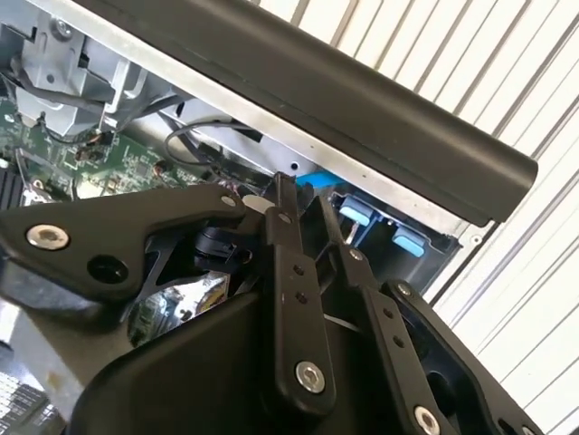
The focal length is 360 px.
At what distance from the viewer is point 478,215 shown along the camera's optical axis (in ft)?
0.541

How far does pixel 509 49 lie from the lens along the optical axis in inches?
11.18

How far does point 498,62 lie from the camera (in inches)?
11.35

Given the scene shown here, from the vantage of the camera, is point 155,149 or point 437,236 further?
point 155,149

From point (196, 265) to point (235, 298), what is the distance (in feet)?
0.083

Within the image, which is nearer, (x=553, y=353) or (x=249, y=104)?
(x=249, y=104)

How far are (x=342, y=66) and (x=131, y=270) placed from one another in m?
0.131

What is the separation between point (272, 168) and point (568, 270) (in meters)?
0.292

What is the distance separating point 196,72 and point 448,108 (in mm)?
229

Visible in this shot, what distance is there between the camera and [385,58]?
30.7cm

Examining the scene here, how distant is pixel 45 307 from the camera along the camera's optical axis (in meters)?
0.065

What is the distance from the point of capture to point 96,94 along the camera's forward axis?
0.267 m

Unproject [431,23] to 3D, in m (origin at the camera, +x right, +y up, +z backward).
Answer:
(0.117, 0.158, -0.291)

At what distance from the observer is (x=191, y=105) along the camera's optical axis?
0.810 ft

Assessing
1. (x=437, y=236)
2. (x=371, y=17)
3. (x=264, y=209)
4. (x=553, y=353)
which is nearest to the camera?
(x=264, y=209)

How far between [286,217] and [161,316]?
1.117 ft

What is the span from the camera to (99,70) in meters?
0.253

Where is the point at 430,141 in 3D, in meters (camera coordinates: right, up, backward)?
(0.063, 0.033, -0.159)

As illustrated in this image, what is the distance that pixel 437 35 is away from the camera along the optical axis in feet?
0.961

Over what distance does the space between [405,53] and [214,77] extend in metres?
0.202

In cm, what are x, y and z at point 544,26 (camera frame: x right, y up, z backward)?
(19.8, 14.6, -27.4)

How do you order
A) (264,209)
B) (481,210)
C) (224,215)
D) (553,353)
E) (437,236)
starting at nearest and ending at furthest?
1. (224,215)
2. (264,209)
3. (481,210)
4. (437,236)
5. (553,353)

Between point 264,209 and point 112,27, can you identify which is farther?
point 112,27
